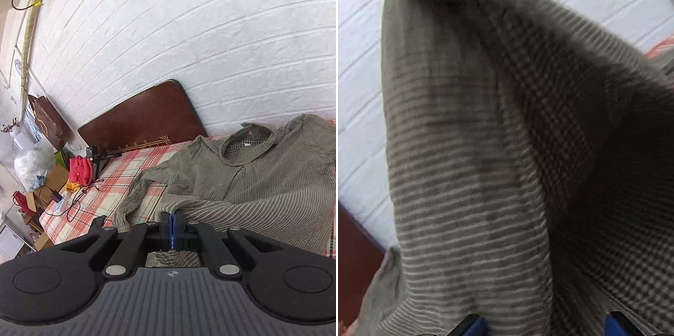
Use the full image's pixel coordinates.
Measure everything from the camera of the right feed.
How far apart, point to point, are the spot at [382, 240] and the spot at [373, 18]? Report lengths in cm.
Approx. 40.0 cm.
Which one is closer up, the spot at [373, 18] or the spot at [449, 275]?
The spot at [449, 275].
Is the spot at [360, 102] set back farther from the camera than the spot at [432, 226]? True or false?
True.
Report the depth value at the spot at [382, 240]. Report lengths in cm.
Approx. 62.1 cm.
